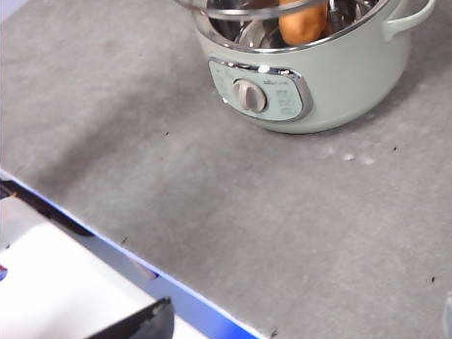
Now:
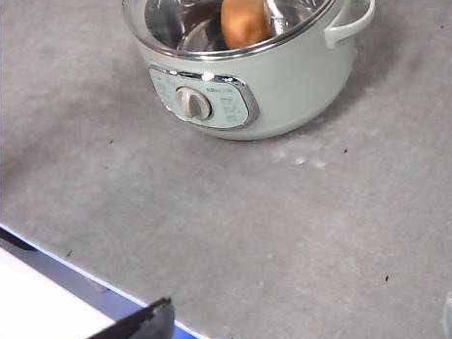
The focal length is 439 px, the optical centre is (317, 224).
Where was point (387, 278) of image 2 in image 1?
[433, 279]
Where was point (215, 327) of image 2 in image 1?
[259, 319]
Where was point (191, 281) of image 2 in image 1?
[238, 272]
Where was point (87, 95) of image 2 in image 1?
[146, 88]
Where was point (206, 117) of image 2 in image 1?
[261, 110]
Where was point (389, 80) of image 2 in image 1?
[443, 77]
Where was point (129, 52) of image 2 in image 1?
[186, 46]
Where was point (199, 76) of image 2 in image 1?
[256, 69]
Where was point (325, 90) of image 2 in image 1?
[377, 86]
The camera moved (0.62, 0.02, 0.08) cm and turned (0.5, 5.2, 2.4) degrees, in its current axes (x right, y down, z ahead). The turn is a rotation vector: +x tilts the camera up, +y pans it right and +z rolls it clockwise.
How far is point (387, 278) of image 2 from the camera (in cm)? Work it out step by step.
Same point in image 1: (433, 279)
Lens distortion: small
Corrected for the turn = (433, 279) rotated by (-0.5, -5.2, -2.4) degrees = (394, 278)
Disparity in x = 394 − 387 = 7 px, too small to triangulate
Estimated depth ≈ 43.0 cm
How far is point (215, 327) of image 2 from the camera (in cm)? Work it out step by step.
Same point in image 1: (259, 319)
Lens distortion: small
Corrected for the turn = (259, 319) rotated by (-0.5, -5.2, -2.4) degrees = (222, 328)
Disparity in x = 222 − 215 = 7 px, too small to triangulate
Estimated depth ≈ 42.3 cm
